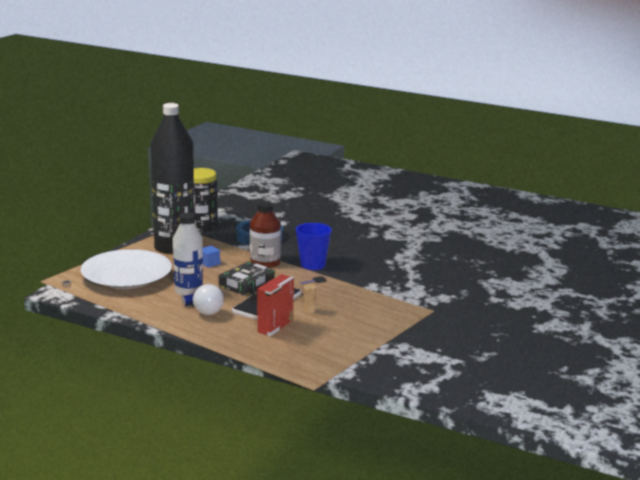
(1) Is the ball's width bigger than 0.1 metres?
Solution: no
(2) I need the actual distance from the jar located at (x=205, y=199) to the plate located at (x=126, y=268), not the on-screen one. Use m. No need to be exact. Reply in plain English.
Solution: I'd say 0.3 metres.
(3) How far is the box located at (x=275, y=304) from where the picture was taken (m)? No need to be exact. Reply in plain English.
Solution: It's roughly 2.0 metres from the lens.
